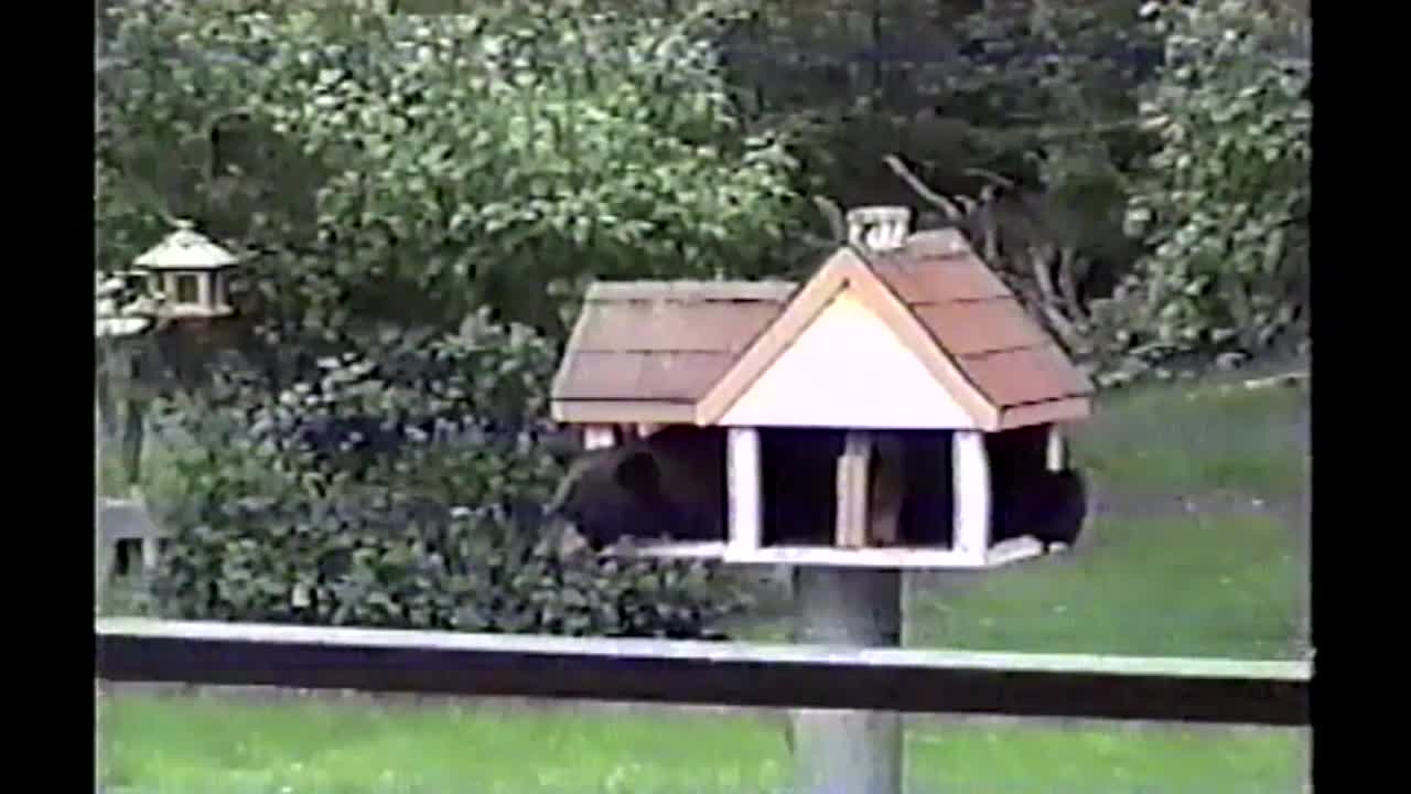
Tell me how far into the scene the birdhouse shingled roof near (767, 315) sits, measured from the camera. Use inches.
~142.2 in

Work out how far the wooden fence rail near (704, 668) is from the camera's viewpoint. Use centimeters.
~357.9 cm

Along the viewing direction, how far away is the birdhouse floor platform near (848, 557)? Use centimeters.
~364.5 cm

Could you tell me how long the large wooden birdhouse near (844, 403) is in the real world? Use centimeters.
~54.7 cm

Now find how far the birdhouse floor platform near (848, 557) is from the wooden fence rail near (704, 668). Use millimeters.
~201 mm

